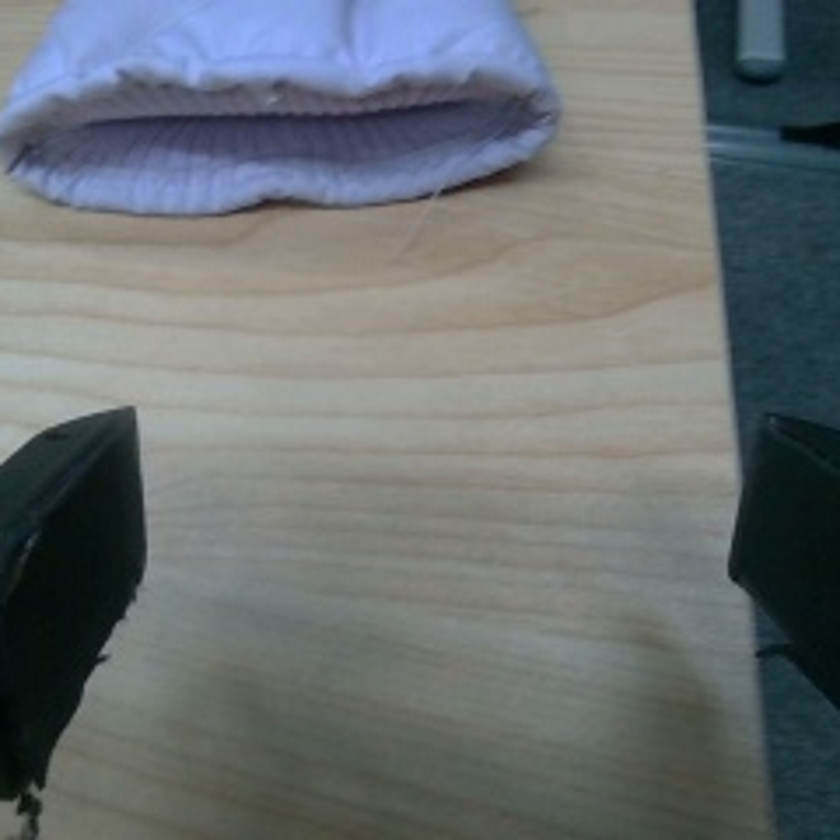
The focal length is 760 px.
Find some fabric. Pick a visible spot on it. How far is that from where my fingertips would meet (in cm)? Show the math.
Where the fingertips would meet: at (422, 478), depth ≈ 11.2 cm
Fabric: at (201, 106), depth ≈ 14.6 cm
Forward = object depth - fingertip depth = 14.6 - 11.2 = 3.4 cm
Right of the fingertips ≈ -4.0 cm
Down from the fingertips ≈ -6.9 cm
Distance = √(forward² + right² + down²) = √(3.4² + (-4.0)² + (-6.9)²) = 8.7 cm
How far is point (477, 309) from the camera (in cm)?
15.0
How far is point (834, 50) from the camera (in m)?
1.241
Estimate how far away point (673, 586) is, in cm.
11.5
